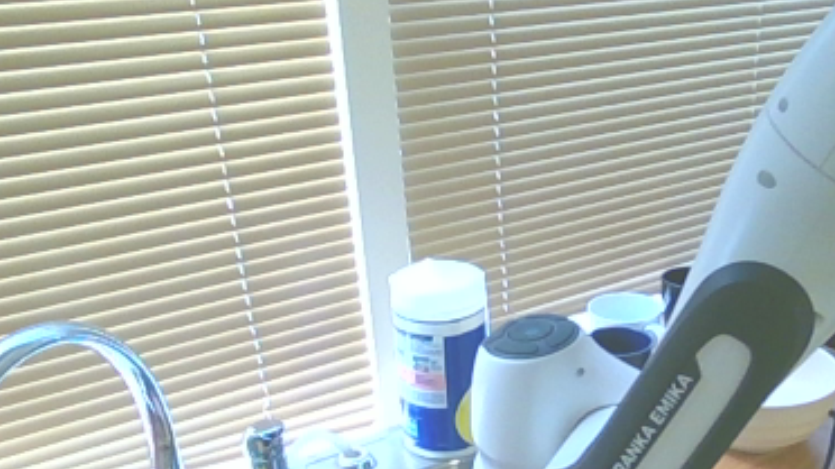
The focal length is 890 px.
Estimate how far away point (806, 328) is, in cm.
44.5
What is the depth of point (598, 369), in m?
0.608
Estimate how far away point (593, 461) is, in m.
0.510
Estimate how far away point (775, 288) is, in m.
0.439
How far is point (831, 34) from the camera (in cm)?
42.9
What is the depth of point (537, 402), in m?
0.610
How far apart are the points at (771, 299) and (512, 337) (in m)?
0.219
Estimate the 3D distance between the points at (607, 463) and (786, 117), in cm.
20.6
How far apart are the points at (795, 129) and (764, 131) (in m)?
0.023
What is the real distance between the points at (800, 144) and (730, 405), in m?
0.135
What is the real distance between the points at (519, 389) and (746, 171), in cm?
21.7
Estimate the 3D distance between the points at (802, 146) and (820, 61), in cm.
4.1
